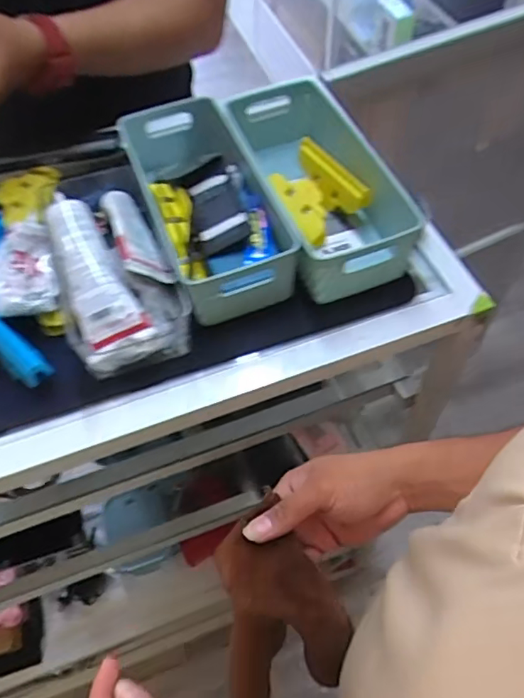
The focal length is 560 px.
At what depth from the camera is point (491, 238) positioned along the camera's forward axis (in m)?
1.20

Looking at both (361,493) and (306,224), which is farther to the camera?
(306,224)

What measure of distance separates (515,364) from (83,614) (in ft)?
4.41

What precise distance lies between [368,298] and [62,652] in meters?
0.93

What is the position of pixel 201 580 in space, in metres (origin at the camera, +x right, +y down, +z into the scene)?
(-0.120, 0.460, 1.108)

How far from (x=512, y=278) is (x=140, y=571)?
1.41 m

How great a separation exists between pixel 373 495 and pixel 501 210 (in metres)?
0.90

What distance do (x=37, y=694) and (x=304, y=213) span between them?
1253 millimetres

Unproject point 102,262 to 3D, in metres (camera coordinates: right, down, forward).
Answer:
(-0.134, -0.073, 0.470)

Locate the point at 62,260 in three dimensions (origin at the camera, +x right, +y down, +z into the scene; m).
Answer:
(-0.165, -0.073, 0.463)

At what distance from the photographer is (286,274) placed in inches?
18.70

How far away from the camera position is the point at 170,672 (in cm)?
128.4

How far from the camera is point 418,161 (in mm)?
922

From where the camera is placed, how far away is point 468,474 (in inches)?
17.66

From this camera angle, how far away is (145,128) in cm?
57.5

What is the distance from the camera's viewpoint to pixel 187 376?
1.561 ft

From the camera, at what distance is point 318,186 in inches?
21.77

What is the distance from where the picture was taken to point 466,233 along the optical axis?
3.771 ft

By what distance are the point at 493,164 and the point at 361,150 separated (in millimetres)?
544

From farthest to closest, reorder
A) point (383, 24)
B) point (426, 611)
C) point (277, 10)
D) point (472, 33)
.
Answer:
point (277, 10) → point (383, 24) → point (472, 33) → point (426, 611)

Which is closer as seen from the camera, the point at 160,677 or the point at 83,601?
the point at 83,601

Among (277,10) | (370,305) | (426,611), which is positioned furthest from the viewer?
(277,10)
